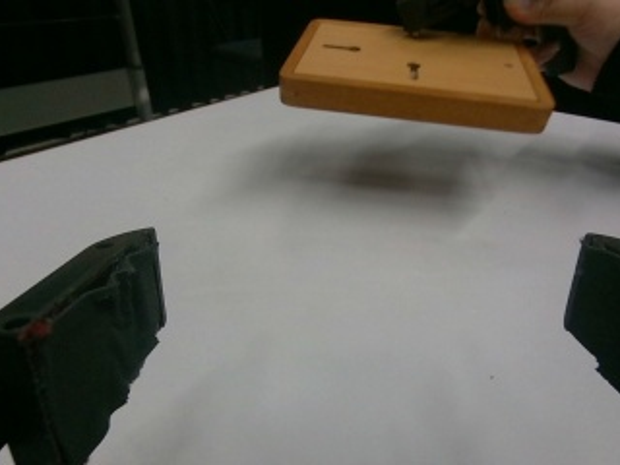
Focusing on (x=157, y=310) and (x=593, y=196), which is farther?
(x=593, y=196)

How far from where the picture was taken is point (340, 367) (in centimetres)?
19.1

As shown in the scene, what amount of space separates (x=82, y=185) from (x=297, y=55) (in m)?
0.200

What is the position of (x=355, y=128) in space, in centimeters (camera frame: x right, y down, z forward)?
(5.0, -11.3, 45.8)

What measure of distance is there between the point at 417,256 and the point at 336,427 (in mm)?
128

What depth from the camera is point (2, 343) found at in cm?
5.5

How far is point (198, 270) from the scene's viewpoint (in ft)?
0.823

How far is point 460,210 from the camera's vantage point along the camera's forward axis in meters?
0.312

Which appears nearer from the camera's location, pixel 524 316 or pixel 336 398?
pixel 336 398

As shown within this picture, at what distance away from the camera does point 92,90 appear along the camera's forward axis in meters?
1.690

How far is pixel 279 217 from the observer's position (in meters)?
0.302

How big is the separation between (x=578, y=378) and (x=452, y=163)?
236 mm

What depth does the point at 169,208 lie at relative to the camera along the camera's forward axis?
0.312 metres

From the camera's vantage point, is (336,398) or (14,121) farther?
(14,121)

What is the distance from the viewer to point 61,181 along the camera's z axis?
34.9 cm

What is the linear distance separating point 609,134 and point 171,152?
470 millimetres

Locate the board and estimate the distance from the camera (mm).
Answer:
(413, 74), 269 mm

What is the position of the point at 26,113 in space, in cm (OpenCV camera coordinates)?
(-104.1, -43.7, 157.3)
